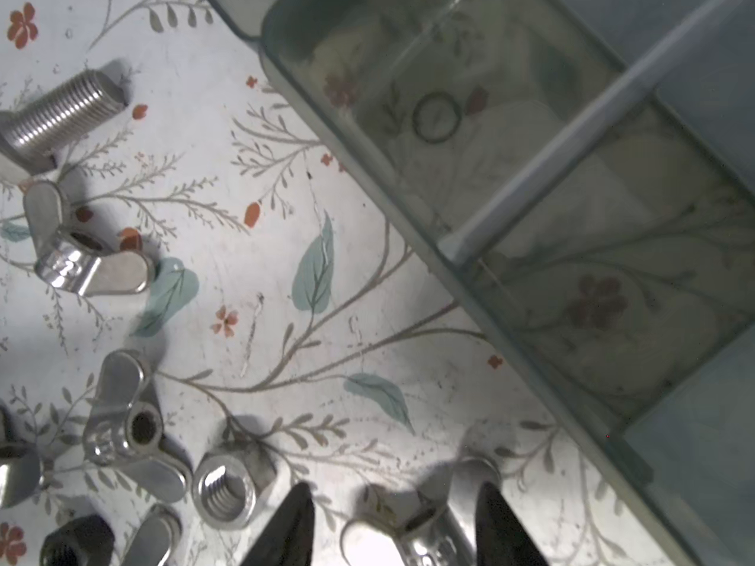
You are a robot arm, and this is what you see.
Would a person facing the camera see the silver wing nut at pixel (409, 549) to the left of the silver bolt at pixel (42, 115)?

yes

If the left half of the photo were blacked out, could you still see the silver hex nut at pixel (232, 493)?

no

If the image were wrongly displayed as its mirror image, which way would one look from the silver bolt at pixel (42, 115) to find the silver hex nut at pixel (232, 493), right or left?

left

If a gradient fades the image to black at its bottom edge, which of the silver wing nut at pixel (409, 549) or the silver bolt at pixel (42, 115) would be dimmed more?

the silver wing nut

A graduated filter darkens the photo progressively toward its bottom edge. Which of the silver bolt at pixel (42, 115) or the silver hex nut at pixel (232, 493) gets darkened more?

the silver hex nut

